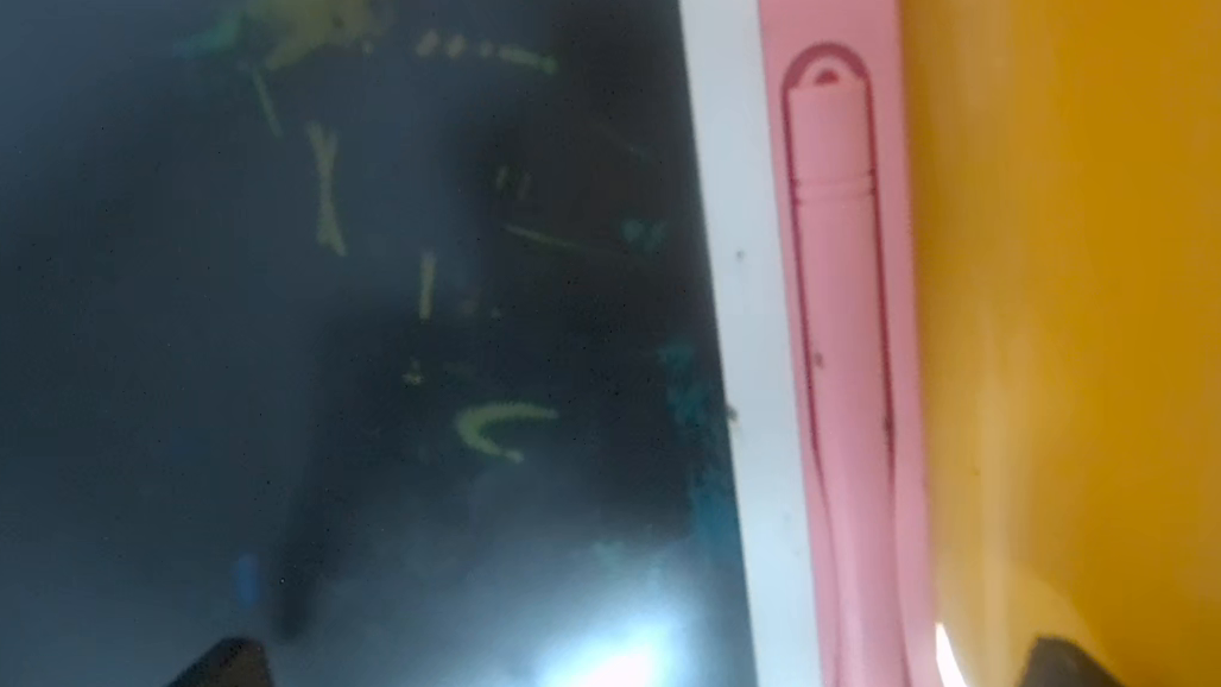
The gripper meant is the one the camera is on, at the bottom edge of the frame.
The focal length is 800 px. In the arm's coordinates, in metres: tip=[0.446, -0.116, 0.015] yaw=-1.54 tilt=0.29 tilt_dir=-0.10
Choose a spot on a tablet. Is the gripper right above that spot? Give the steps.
Tablet: pixel (177, 225)
Going straight down, the gripper lands at: (664, 659)
Error right in the image ≈ -0.054 m
Error up in the image ≈ 0.052 m
Image right, in the arm's axes = (cos(yaw), sin(yaw)) = (cos(-1.54), sin(-1.54)) = (0.031, -1.000)
Image up, in the arm's axes = (-sin(yaw), cos(yaw)) = (1.000, 0.031)
Move = error right · image right + error up · image up = -0.054 · (0.031, -1.000) + 0.052 · (1.000, 0.031) = (0.050, 0.056) m
New position = tip + move = (0.446, -0.116) + (0.050, 0.056) = (0.496, -0.060) m
Distance to move = √(0.050² + 0.056²) = 0.075 m
Lined up (within 0.02 m)? 0.075 ≥ 0.02, so no
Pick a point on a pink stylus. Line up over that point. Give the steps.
Pink stylus: pixel (827, 92)
Going straight down, the gripper lands at: (664, 659)
Error right in the image ≈ 0.017 m
Error up in the image ≈ 0.066 m
Image right, in the arm's axes = (cos(yaw), sin(yaw)) = (cos(-1.54), sin(-1.54)) = (0.031, -1.000)
Image up, in the arm's axes = (-sin(yaw), cos(yaw)) = (1.000, 0.031)
Move = error right · image right + error up · image up = 0.017 · (0.031, -1.000) + 0.066 · (1.000, 0.031) = (0.067, -0.015) m
New position = tip + move = (0.446, -0.116) + (0.067, -0.015) = (0.513, -0.131) m
Distance to move = √(0.067² + (-0.015)²) = 0.069 m
Lined up to begin with (within 0.02 m)? 0.069 ≥ 0.02, so no
